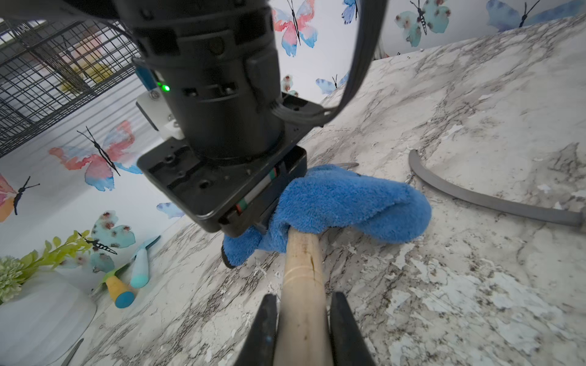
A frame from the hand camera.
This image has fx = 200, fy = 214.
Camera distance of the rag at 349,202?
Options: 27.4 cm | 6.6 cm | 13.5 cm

13.5 cm

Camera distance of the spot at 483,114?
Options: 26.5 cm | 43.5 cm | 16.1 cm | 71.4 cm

26.5 cm

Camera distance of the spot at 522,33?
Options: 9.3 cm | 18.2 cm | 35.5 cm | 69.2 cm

35.5 cm

